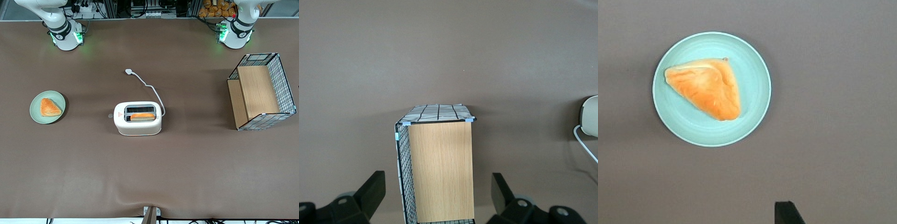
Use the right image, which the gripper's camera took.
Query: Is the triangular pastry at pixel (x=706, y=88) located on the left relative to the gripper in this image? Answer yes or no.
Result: no
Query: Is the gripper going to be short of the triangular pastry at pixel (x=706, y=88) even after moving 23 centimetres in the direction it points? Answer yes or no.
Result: yes
